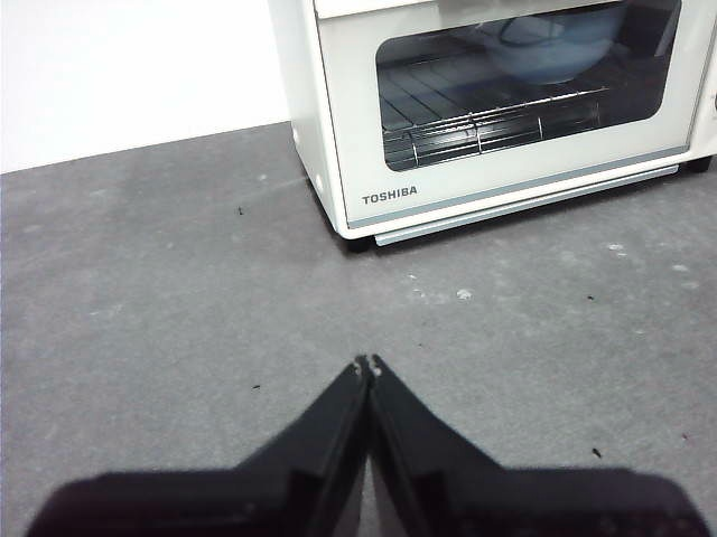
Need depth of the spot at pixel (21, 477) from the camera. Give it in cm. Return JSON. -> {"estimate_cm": 26.2}
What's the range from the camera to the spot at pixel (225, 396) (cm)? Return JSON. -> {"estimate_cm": 29.5}
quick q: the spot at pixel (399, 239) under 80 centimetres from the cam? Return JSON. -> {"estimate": true}
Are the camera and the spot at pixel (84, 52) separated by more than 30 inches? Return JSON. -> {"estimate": false}
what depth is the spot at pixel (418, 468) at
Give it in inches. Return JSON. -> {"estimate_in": 3.1}
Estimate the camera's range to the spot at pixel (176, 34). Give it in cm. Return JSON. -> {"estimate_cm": 63.9}
